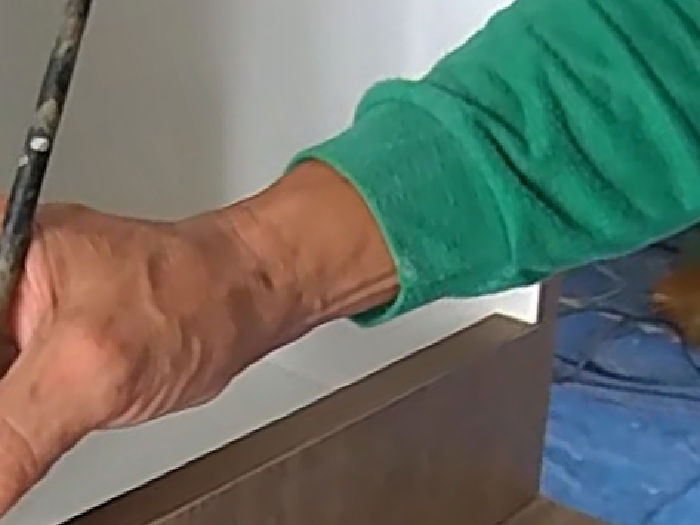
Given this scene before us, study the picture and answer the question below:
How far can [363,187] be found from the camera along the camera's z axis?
13.30 inches

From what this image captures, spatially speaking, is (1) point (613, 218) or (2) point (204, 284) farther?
(1) point (613, 218)

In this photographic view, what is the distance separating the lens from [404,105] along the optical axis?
0.361m

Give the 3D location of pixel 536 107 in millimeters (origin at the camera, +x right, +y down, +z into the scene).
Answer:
(60, -51, 365)

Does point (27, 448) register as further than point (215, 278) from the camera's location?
No

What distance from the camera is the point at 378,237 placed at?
1.121 ft

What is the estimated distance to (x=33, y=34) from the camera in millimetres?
639

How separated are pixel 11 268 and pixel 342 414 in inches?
6.89

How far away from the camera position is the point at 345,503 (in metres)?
0.412

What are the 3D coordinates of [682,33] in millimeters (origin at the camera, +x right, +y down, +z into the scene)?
(110, -77, 378)

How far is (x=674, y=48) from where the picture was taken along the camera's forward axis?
0.378m

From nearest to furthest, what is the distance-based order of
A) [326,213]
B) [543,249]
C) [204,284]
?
[204,284] < [326,213] < [543,249]

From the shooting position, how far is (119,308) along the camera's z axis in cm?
28.0

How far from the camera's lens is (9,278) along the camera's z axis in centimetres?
27.7

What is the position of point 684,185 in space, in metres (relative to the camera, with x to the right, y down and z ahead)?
(0.114, -0.027, 0.391)

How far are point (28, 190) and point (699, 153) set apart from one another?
23.0 centimetres

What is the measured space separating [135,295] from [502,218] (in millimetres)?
131

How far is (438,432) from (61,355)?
226 millimetres

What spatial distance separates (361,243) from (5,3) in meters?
0.376

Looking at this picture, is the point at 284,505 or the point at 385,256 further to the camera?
the point at 284,505

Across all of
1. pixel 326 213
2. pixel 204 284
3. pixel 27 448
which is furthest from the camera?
pixel 326 213

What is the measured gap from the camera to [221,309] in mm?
299

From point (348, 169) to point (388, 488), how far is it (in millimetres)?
150
